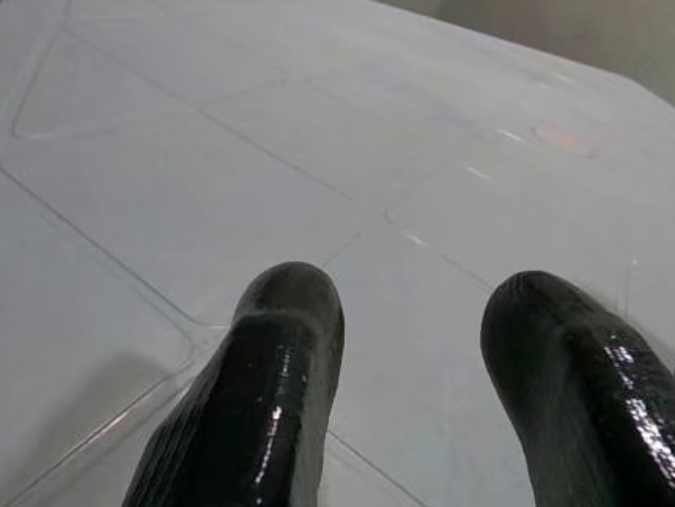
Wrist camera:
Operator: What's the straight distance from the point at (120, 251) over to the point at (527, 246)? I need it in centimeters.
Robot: About 18.5 cm.
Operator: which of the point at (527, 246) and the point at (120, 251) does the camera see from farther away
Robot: The point at (527, 246) is deeper.
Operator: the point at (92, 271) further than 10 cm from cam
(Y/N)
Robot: Y.
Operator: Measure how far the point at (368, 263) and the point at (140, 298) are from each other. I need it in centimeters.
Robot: I'd say 8.8 cm.
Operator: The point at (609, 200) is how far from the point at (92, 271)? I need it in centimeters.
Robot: Best guess: 32.6 cm.
